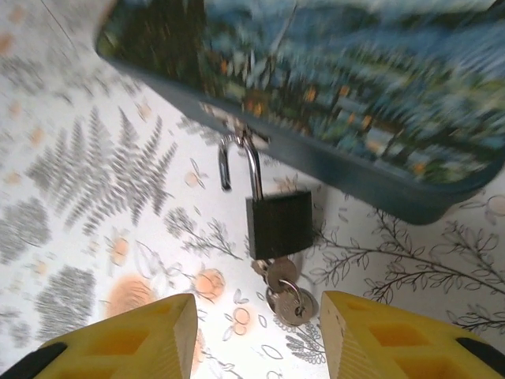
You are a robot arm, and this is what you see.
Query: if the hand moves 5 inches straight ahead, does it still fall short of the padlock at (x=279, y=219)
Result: no
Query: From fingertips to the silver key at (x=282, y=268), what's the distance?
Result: The silver key at (x=282, y=268) is 2.4 inches away.
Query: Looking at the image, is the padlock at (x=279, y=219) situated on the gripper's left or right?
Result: Right, that's it.
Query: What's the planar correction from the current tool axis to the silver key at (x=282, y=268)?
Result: Shift 0.5 inches right and 1.1 inches down.
